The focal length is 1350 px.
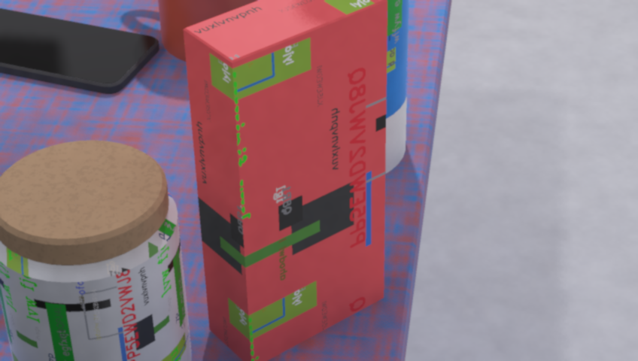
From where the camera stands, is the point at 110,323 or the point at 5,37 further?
the point at 5,37

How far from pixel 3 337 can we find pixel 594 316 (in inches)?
54.59

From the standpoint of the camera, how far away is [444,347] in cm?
192.0

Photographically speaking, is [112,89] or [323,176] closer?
[323,176]

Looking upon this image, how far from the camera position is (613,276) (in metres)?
2.040

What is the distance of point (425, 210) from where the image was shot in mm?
2181

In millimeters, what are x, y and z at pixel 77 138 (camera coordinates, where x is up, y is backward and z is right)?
(27, -858, -153)

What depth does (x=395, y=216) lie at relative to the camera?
786 mm

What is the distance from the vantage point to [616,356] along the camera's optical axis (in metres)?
1.898

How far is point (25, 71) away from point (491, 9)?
1.911 metres

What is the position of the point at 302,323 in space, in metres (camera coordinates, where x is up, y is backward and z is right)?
(-0.073, -0.692, -0.008)

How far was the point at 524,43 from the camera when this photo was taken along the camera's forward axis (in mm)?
2613

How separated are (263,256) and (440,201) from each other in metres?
1.569

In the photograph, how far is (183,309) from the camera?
0.653 metres

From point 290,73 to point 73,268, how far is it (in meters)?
0.129

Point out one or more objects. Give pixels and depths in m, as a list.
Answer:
- box (289, 166): 0.631 m

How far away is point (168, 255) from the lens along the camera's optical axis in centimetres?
61.9

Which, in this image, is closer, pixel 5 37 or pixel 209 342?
pixel 209 342
